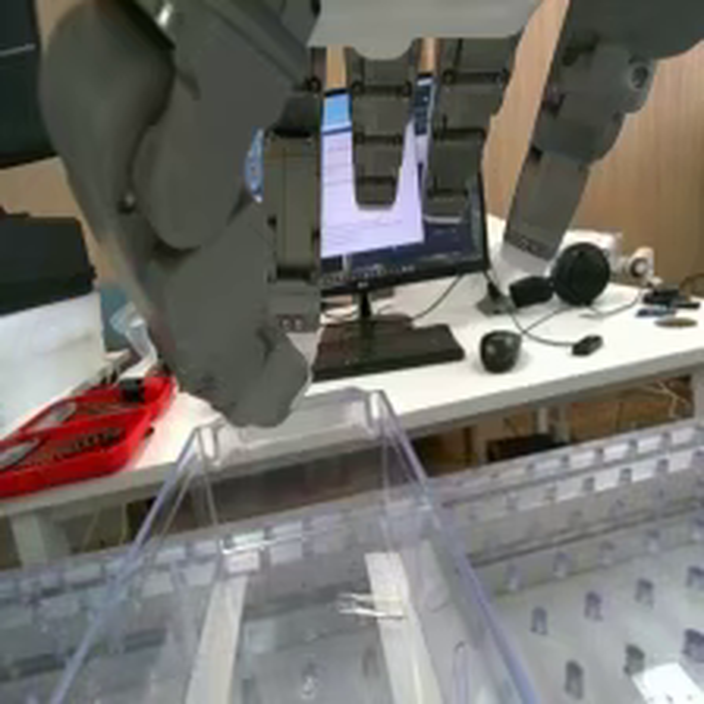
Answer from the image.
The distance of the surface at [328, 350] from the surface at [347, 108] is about 0.394 m.
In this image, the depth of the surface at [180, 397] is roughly 0.762 m.
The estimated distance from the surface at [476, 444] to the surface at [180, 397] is 1.428 m.
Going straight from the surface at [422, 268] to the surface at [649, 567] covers 0.747 m.
